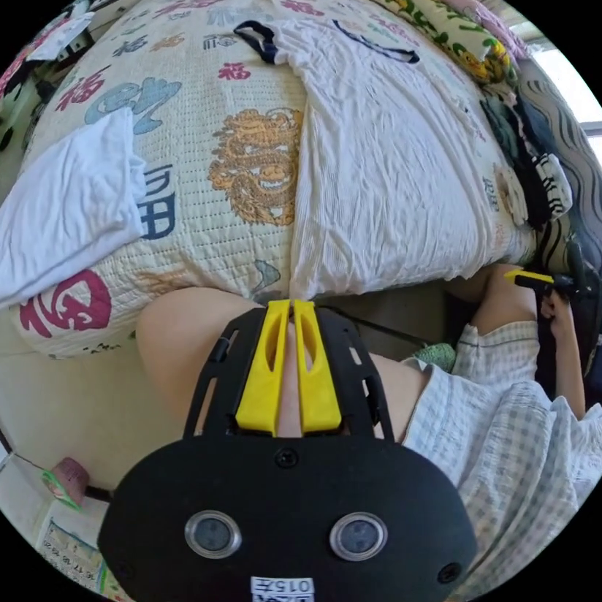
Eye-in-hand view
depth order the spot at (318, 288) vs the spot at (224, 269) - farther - The spot at (318, 288)
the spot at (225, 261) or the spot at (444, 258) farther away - The spot at (444, 258)
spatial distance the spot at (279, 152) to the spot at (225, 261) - 4.9 inches
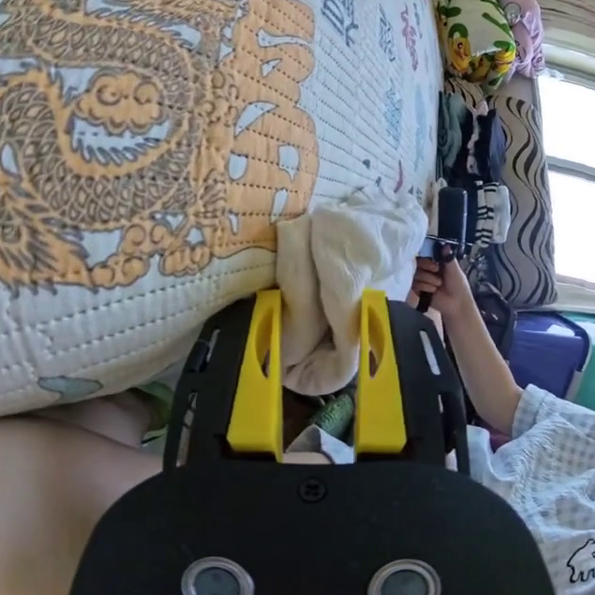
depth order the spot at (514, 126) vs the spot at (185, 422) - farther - The spot at (514, 126)
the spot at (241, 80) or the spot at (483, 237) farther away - The spot at (483, 237)
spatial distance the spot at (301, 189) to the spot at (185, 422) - 4.8 inches
